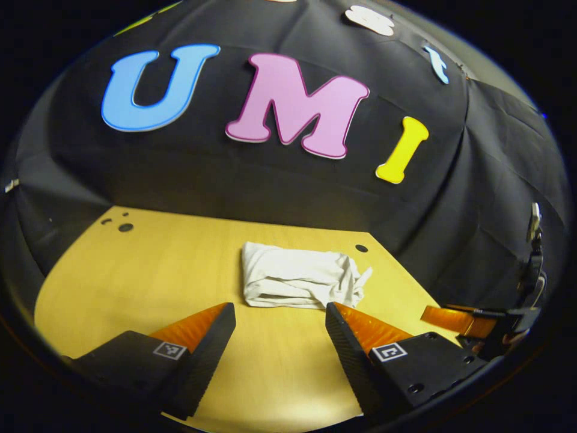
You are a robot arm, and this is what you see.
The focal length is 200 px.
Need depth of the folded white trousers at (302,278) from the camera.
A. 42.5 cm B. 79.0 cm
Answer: A.
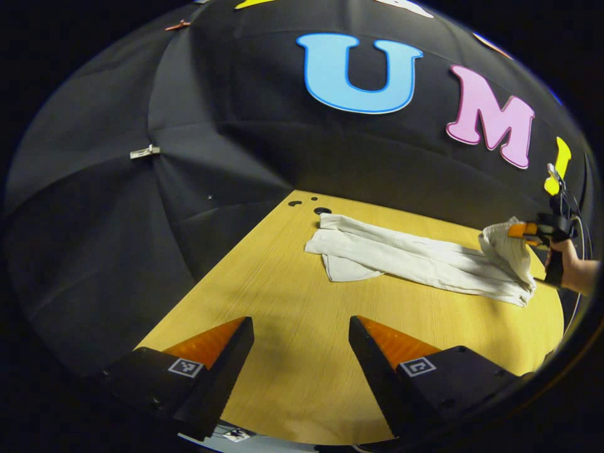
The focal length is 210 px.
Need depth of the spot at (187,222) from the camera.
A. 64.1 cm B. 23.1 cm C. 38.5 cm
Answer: A.
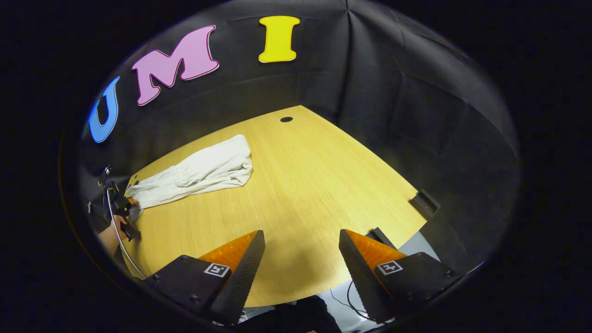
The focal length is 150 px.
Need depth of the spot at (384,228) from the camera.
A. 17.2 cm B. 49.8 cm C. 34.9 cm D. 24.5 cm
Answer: D.
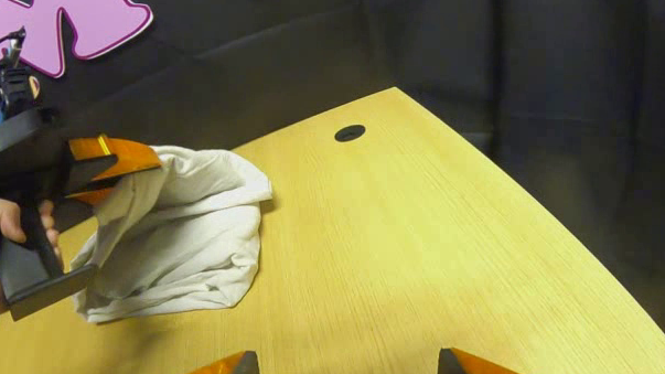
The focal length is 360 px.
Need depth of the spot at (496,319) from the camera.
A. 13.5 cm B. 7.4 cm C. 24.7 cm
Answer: C.
